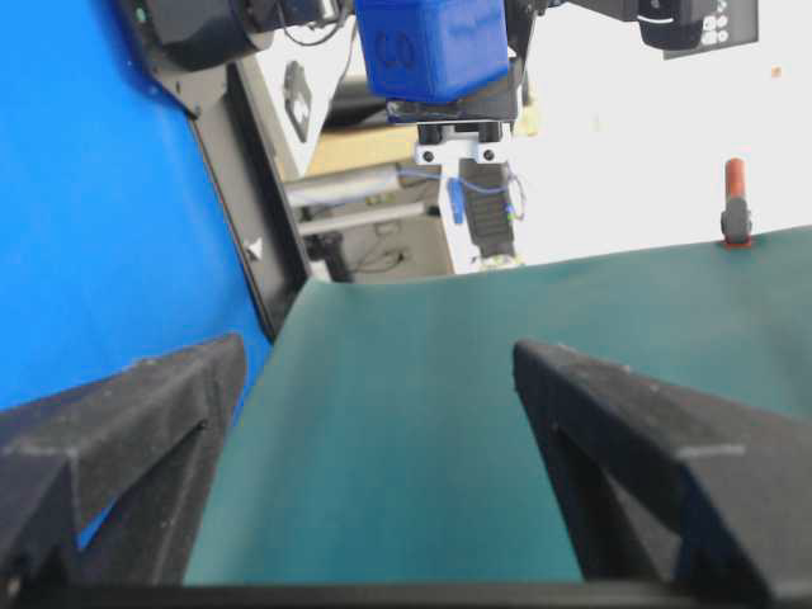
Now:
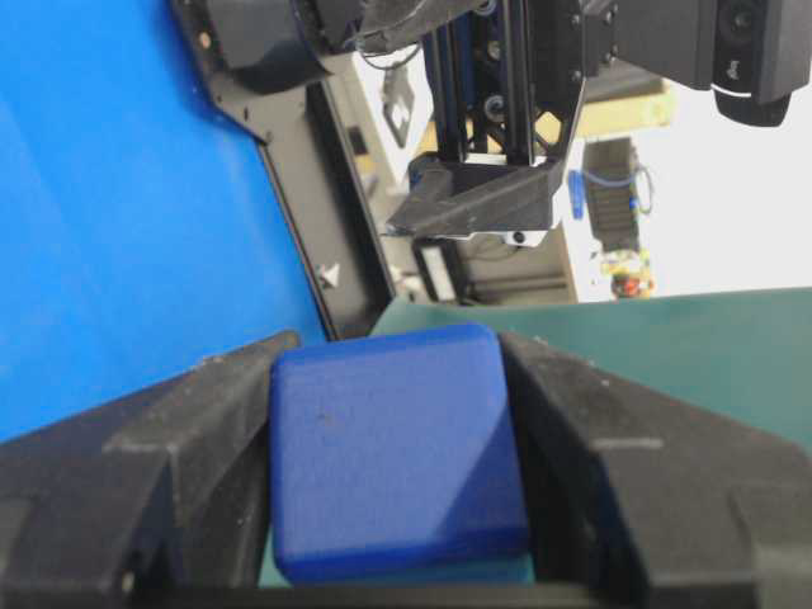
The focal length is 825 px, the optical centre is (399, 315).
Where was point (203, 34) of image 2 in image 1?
[139, 9]
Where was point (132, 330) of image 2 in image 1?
[89, 280]
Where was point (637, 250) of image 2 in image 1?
[513, 255]
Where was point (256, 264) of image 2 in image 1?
[191, 231]
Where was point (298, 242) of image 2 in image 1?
[226, 215]
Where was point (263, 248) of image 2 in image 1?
[196, 217]
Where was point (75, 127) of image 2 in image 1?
[33, 83]
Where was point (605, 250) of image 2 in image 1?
[484, 256]
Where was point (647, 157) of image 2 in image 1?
[518, 168]
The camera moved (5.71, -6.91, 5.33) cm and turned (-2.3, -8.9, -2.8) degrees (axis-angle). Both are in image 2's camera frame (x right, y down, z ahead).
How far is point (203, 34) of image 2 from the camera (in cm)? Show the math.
Match in image 1: (139, 9)
Lens distortion: small
Without the rotation = (139, 9) rotated by (2.3, 8.9, 2.8) degrees = (287, -27)
Shift in x = 287 - 203 = 84 px
Pixels from centre = 287 - 399 = -112 px
Depth = (focal length * move right - pixels from centre * move ahead) / shift = (825 * 5.71 - (-112) * 5.33) / 84 = (4710.75 - (-596.96)) / 84 = 5307.71 / 84 = 63.2 cm
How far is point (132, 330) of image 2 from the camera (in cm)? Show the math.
Match in image 1: (89, 280)
Lens distortion: small
Without the rotation = (89, 280) rotated by (2.3, 8.9, 2.8) degrees = (230, 238)
Shift in x = 230 - 132 = 98 px
Pixels from centre = 230 - 399 = -169 px
Depth = (focal length * move right - pixels from centre * move ahead) / shift = (825 * 5.71 - (-169) * 5.33) / 98 = (4710.75 - (-900.77)) / 98 = 5611.52 / 98 = 57.3 cm
